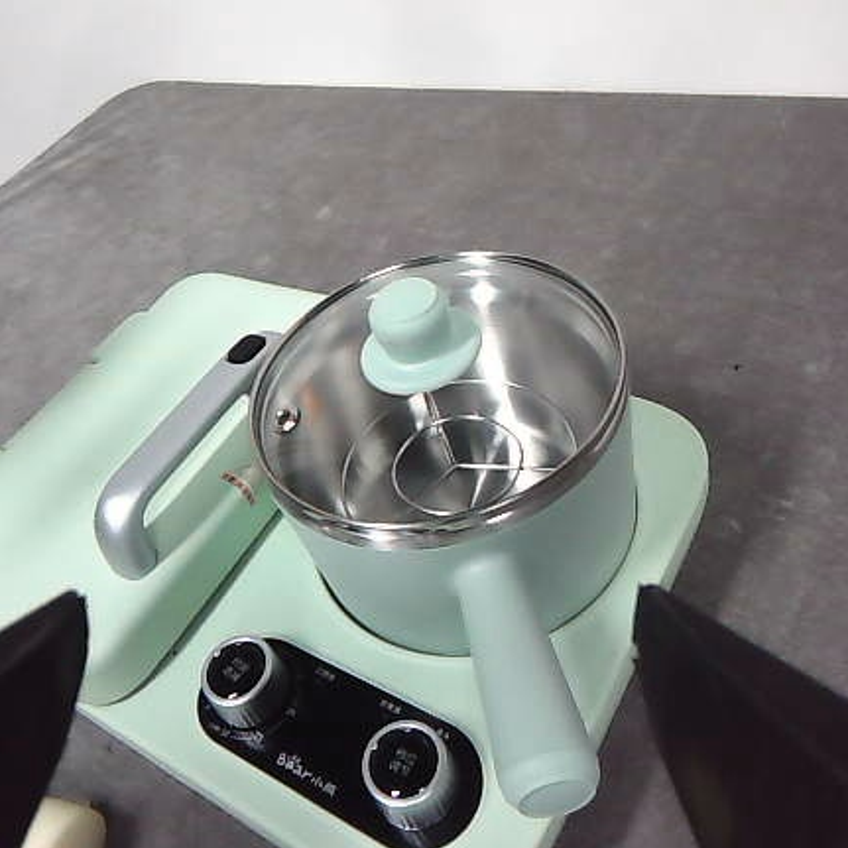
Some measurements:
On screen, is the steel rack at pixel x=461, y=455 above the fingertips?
Yep.
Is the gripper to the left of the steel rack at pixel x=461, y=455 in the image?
yep
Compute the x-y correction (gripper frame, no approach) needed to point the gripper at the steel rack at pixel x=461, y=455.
The gripper should go 4.3 cm right and 8.6 cm down.
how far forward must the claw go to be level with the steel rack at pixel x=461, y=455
Around 24.3 cm forward.
